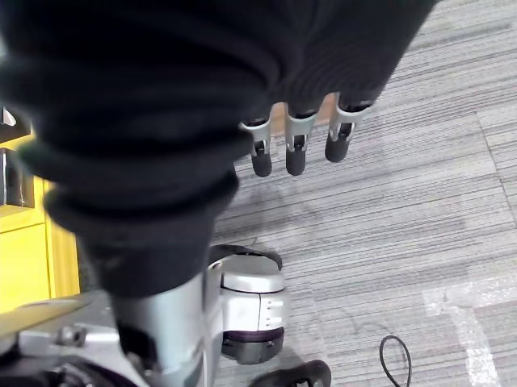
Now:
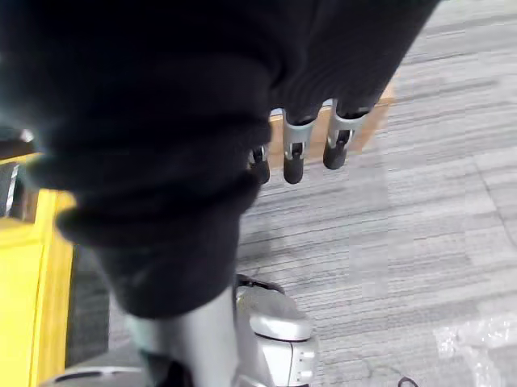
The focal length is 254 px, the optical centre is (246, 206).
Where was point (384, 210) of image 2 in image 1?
[380, 175]
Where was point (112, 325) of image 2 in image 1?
hidden
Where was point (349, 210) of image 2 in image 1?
[345, 177]
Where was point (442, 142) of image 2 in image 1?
[446, 100]
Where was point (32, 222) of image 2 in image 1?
[32, 207]
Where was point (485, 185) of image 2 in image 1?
[487, 144]
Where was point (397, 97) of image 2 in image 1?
hidden
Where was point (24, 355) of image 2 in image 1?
hidden
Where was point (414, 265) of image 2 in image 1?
[408, 230]
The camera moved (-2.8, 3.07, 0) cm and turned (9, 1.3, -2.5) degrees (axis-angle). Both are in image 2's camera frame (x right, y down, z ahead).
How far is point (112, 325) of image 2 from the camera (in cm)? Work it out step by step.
In image 1: hidden, so can't triangulate
Depth ≈ 52.2 cm
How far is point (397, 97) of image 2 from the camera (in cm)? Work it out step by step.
In image 1: hidden, so can't triangulate
Depth ≈ 75.1 cm
